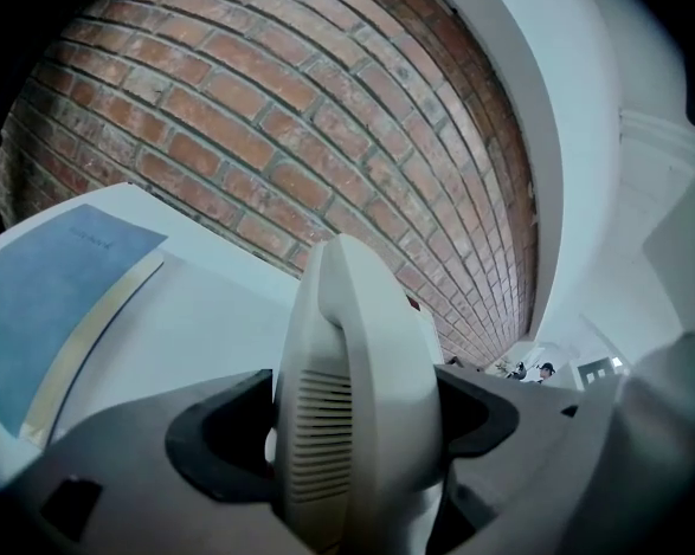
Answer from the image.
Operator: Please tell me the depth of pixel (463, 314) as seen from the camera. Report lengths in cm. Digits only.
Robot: 70.9
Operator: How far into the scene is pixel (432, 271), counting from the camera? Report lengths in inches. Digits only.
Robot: 19.8
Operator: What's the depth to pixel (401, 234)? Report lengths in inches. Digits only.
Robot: 16.1
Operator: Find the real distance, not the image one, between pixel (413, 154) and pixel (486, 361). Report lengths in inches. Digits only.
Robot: 80.2
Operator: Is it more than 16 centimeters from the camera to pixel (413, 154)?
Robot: Yes
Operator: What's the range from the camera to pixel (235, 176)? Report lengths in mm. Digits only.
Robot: 256
